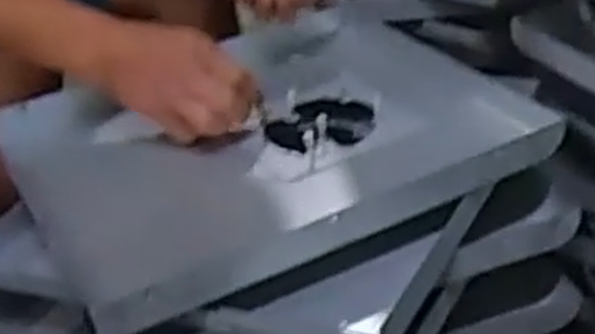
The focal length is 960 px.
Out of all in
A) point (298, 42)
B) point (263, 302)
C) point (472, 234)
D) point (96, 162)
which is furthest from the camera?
point (298, 42)

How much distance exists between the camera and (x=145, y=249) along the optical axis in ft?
2.068

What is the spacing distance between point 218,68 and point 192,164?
0.248ft

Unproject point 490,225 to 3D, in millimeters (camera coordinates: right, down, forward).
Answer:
(137, 41, 674)

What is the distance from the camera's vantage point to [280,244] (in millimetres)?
630

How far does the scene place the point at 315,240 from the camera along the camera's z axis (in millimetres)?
633

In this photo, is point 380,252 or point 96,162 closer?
point 380,252

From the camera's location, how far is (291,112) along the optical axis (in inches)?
30.32

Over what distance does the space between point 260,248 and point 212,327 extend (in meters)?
0.065

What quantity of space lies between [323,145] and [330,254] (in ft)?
0.389

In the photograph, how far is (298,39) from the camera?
2.870ft

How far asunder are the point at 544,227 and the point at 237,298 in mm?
226

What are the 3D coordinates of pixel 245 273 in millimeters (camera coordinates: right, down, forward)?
(-33, 68, 609)

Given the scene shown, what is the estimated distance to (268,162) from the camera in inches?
28.16

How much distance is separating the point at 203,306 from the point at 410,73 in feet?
0.944

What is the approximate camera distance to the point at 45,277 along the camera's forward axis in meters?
0.671

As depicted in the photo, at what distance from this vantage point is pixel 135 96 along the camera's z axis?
2.421 feet

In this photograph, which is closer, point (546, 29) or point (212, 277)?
point (212, 277)

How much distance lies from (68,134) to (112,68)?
0.066m

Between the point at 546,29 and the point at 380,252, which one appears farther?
the point at 546,29

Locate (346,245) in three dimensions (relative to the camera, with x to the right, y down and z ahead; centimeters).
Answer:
(3.3, 5.2, 63.0)

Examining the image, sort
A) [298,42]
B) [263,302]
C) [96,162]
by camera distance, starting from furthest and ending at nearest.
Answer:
[298,42]
[96,162]
[263,302]

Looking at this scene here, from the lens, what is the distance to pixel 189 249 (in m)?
0.627
